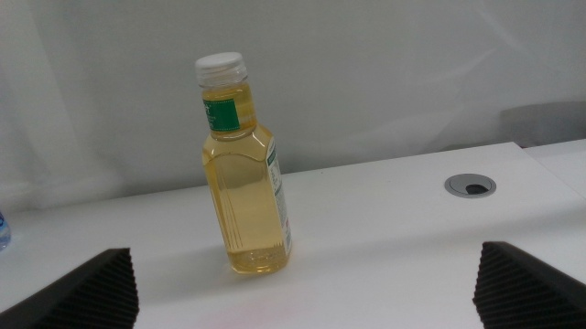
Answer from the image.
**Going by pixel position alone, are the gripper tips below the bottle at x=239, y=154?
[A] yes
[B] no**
[A]

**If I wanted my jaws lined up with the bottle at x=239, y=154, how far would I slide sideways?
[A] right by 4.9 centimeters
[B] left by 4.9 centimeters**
[B]

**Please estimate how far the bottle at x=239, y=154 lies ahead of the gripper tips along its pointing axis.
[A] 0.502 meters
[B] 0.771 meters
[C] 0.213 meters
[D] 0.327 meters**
[C]

